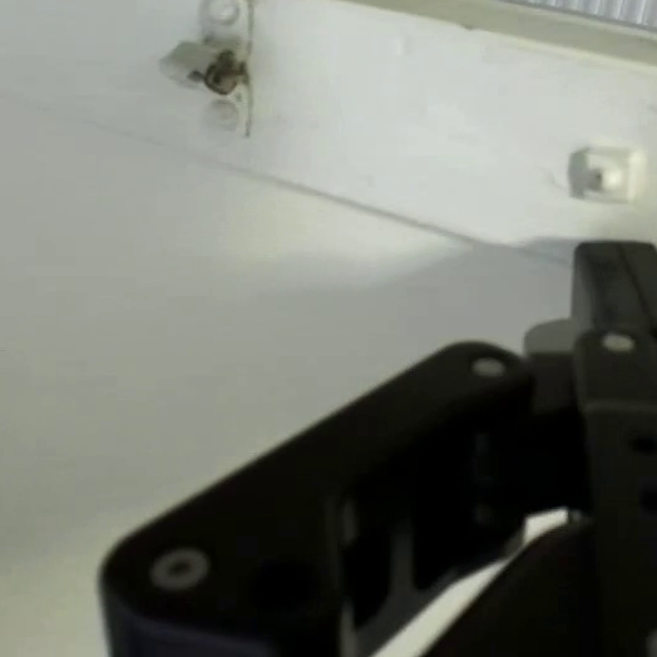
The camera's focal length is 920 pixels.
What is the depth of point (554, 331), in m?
0.154
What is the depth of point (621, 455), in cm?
9.5
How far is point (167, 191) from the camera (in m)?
0.203
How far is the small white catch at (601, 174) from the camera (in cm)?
16.2
